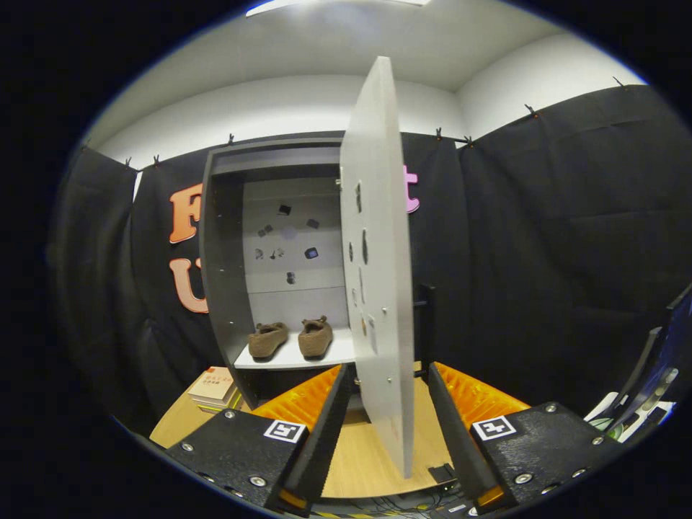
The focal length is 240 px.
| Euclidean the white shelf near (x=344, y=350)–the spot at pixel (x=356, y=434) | 31.7 cm |
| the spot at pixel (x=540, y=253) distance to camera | 74.1 cm |
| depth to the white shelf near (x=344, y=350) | 56.5 cm |
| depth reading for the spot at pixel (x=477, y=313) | 108.1 cm |
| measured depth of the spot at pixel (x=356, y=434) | 50.4 cm |
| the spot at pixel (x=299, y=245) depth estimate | 78.7 cm |
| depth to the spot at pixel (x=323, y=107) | 108.7 cm |
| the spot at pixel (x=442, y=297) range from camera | 108.0 cm |
